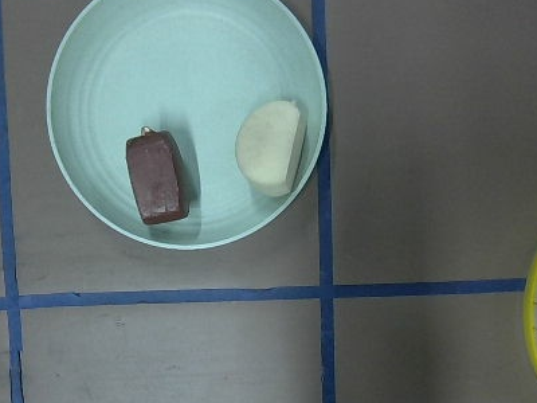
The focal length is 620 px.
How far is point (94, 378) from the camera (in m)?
0.482
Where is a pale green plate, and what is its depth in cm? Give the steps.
Pixel: (181, 49)
Edge pixels: (47, 107), (325, 107)
Size in the image = 325 - 47 = 278 px
Physical size ≈ 20.0 cm
Distance = focal length · physical size / size in the image = 620 · 20.0 / 278 = 44.6 cm
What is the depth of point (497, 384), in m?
0.474
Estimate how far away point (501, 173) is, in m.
0.463
